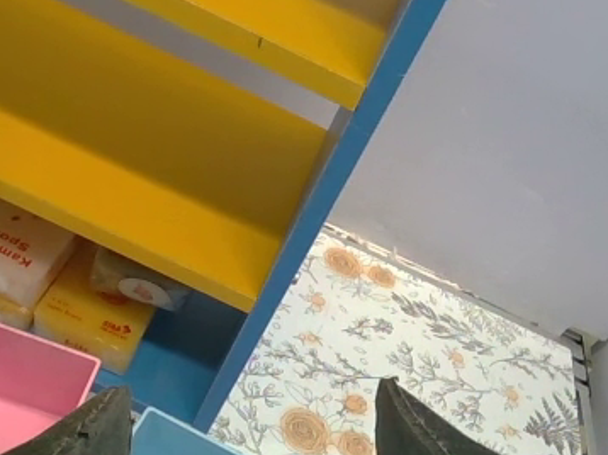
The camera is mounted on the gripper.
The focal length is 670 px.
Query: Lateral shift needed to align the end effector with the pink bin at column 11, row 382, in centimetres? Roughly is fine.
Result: left 15 centimetres
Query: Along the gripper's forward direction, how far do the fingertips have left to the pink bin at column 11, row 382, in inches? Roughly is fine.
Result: ~6 inches
